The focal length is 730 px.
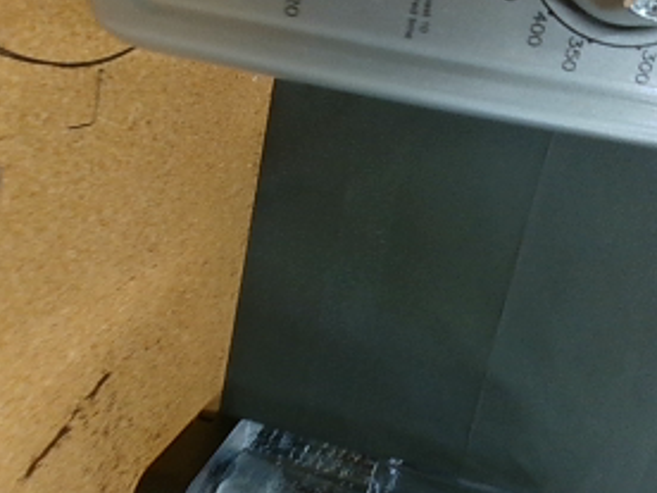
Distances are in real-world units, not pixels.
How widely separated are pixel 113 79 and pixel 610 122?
0.739ft

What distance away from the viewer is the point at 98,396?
370mm

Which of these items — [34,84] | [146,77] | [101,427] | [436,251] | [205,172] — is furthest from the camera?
[436,251]

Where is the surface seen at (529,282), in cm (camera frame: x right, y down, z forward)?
(13.7, 2.4, 49.2)

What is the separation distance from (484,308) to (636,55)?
1.244 feet

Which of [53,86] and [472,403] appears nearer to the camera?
[53,86]

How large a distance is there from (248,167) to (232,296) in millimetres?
99

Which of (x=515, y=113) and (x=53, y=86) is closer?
(x=515, y=113)

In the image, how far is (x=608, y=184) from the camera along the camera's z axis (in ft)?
1.521

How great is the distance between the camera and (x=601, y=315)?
484mm

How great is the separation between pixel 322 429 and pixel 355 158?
0.213 metres

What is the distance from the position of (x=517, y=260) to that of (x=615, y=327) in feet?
0.253

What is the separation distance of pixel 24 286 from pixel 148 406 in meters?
0.172

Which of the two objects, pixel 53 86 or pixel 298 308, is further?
pixel 298 308

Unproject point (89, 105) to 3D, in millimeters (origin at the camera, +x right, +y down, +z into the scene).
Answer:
(-95, -56, 295)

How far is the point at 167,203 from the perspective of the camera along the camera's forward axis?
0.389 m

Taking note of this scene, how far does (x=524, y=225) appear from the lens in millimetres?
483

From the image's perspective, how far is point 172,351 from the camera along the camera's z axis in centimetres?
45.2

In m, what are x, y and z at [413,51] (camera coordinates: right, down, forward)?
(0.016, -0.038, 0.140)

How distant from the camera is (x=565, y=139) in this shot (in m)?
0.466

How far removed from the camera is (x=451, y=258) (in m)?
0.502

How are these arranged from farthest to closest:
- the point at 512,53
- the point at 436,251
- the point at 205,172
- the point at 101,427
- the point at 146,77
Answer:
1. the point at 436,251
2. the point at 205,172
3. the point at 101,427
4. the point at 146,77
5. the point at 512,53

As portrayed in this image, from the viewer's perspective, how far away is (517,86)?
140 mm
